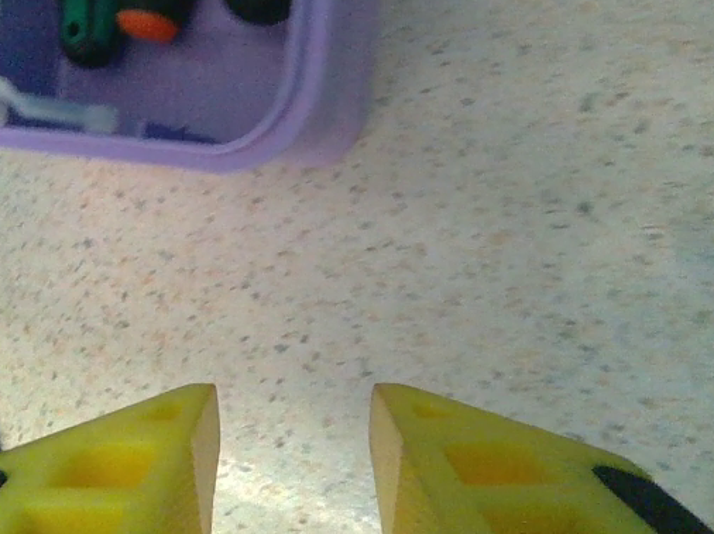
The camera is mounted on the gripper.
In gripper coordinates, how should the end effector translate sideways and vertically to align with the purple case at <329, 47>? right by 0.8 centimetres, then up by 4.9 centimetres
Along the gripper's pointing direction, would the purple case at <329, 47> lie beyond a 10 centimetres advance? no
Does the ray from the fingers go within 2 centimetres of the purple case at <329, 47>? no
